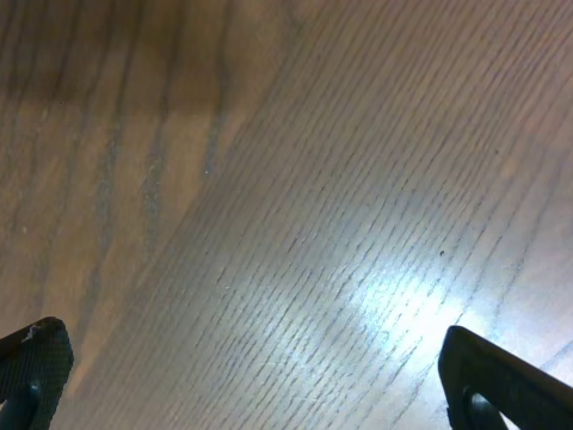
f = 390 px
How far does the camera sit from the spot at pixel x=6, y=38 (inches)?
about 5.9 inches
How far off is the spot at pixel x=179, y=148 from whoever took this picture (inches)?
about 6.8 inches
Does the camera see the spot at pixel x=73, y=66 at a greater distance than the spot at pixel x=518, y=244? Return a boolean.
false
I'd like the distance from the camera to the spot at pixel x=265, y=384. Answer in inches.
about 8.3 inches
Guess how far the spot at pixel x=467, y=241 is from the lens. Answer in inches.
about 8.0 inches
